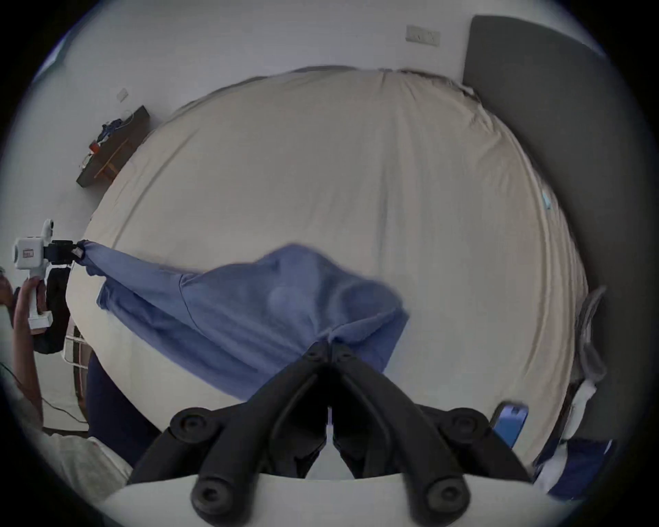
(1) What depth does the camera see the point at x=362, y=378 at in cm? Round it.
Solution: Roughly 7 cm
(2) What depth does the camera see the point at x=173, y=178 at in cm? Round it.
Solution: Roughly 40 cm
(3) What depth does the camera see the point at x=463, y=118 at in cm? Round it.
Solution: Roughly 40 cm
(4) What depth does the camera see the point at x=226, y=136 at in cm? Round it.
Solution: Roughly 44 cm
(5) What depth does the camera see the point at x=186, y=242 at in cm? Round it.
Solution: Roughly 30 cm
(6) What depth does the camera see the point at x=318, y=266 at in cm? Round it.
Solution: Roughly 24 cm
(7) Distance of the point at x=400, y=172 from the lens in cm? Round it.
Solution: Roughly 31 cm
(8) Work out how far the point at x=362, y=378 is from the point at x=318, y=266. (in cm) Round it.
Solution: Roughly 18 cm
